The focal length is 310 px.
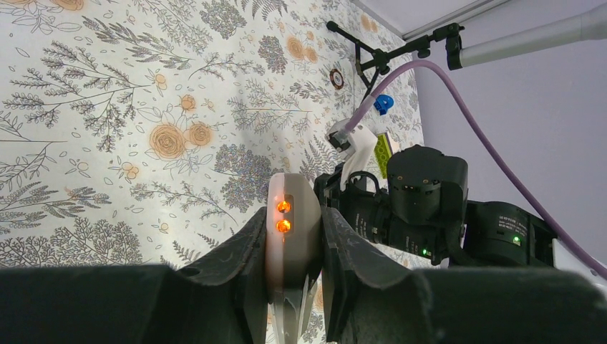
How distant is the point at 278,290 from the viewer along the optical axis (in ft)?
0.361

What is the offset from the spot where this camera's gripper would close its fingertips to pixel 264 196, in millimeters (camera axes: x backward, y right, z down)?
(-279, -54, 10)

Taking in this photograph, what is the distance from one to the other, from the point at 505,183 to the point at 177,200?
0.761 m

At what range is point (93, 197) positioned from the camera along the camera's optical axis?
0.923ft

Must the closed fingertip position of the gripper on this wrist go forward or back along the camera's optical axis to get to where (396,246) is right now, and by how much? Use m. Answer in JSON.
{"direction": "forward", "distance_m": 0.180}

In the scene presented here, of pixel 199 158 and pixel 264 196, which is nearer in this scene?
pixel 199 158

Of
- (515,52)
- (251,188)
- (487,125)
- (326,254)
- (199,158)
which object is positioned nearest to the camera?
(326,254)

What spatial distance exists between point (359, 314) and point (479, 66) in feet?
3.033

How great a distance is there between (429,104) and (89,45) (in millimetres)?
830

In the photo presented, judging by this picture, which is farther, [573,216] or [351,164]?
[573,216]

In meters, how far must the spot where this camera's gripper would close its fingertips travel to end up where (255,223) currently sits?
0.036

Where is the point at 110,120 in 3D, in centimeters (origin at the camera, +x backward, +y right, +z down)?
(-30.1, -19.2, -5.4)

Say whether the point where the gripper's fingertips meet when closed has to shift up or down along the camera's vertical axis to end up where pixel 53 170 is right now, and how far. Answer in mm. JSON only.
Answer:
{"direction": "up", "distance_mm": 22}

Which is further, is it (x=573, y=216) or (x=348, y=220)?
(x=573, y=216)

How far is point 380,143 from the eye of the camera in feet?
2.142

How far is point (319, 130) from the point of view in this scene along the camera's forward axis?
538mm

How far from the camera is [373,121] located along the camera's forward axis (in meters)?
0.680

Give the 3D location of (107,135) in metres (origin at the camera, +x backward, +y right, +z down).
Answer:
(-0.297, -0.193, -0.039)

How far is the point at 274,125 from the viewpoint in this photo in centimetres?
46.1

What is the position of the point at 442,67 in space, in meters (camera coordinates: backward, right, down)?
(-0.868, 0.389, -0.307)

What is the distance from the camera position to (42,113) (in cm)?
26.3

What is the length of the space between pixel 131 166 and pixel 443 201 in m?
0.303

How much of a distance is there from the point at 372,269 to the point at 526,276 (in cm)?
4.4

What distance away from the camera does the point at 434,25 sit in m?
0.858

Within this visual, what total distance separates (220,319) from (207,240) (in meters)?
0.321

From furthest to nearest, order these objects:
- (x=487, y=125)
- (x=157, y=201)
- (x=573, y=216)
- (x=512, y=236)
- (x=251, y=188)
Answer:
(x=487, y=125)
(x=573, y=216)
(x=251, y=188)
(x=157, y=201)
(x=512, y=236)

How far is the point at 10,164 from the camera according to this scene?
0.802ft
